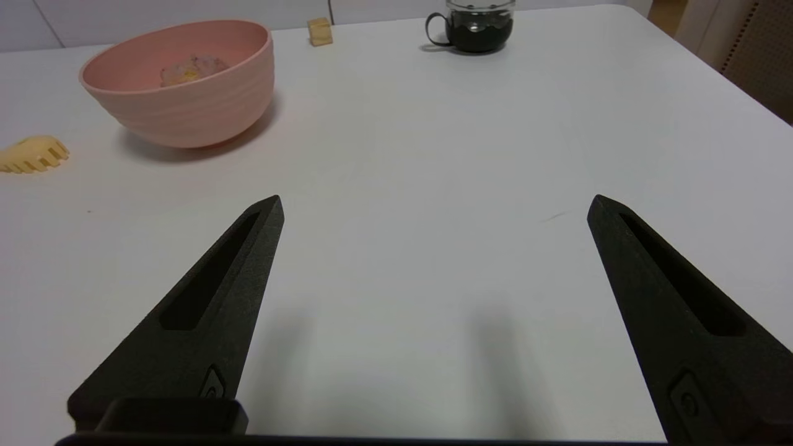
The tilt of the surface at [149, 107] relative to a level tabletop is 74 degrees.
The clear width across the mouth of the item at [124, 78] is 14cm.
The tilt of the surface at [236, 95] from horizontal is 69 degrees.
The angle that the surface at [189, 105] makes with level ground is 70 degrees.
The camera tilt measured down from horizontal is 43 degrees.
